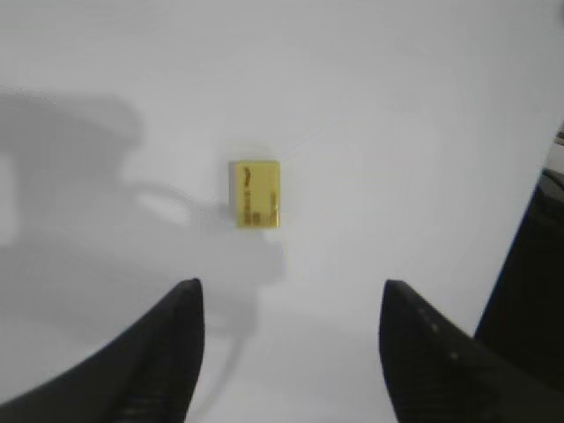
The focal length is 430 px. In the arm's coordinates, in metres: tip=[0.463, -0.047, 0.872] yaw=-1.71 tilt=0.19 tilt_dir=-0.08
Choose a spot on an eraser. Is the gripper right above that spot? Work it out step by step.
Eraser: pixel (256, 193)
Where the gripper would land: (290, 230)
Offset right in the image ≈ -0.017 m
Offset up in the image ≈ 0.021 m
Image right, in the arm's axes = (cos(yaw), sin(yaw)) = (cos(-1.71), sin(-1.71)) = (-0.139, -0.990)
Image up, in the arm's axes = (-sin(yaw), cos(yaw)) = (0.990, -0.139)
Move = offset right × image right + offset up × image up = -0.017 × (-0.139, -0.990) + 0.021 × (0.990, -0.139) = (0.023, 0.014) m
Target = tip + move = (0.463, -0.047) + (0.023, 0.014) = (0.486, -0.033) m
Length of the move = √(0.023² + 0.014²) = 0.027 m
Lined up (within 0.02 m)? 0.027 ≥ 0.02, so no
